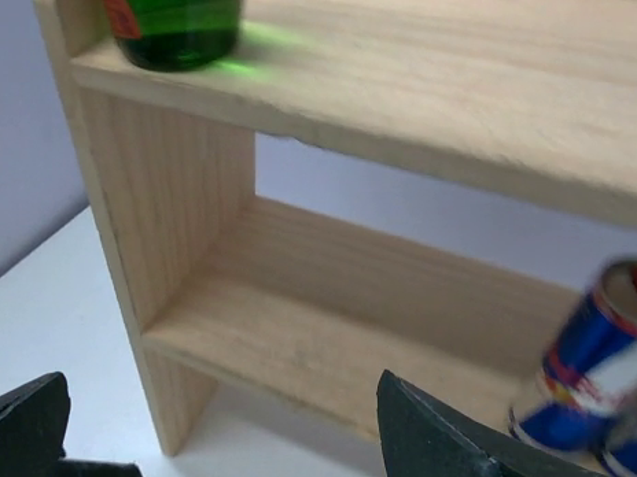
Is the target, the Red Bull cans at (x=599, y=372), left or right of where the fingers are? right
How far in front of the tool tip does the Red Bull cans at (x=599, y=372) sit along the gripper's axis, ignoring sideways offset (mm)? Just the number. 75
